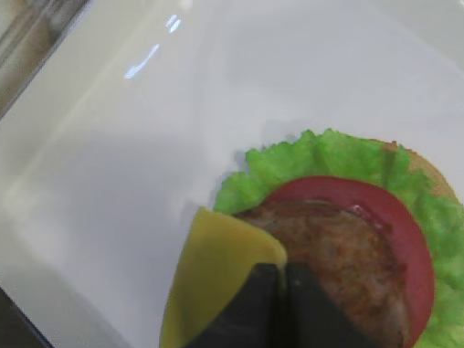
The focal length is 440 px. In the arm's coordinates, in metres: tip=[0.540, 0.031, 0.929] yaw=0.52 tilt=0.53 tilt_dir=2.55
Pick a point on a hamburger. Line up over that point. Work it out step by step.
Hamburger: at (354, 246)
Where the gripper would land: (326, 276)
Gap right in the picture ≈ 0.017 m
Gap up in the picture ≈ 0.015 m
Picture right, in the arm's axes = (cos(yaw), sin(yaw)) = (cos(0.52), sin(0.52)) = (0.868, 0.497)
Picture up, in the arm's axes = (-sin(yaw), cos(yaw)) = (-0.497, 0.868)
Move = gap right × picture right + gap up × picture up = 0.017 × (0.868, 0.497) + 0.015 × (-0.497, 0.868) = (0.007, 0.021) m
Goal = tip + move = (0.540, 0.031) + (0.007, 0.021) = (0.547, 0.052) m
Distance to move = √(0.007² + 0.021²) = 0.022 m
Lined up to begin with (within 0.02 m)? 0.022 ≥ 0.02, so no
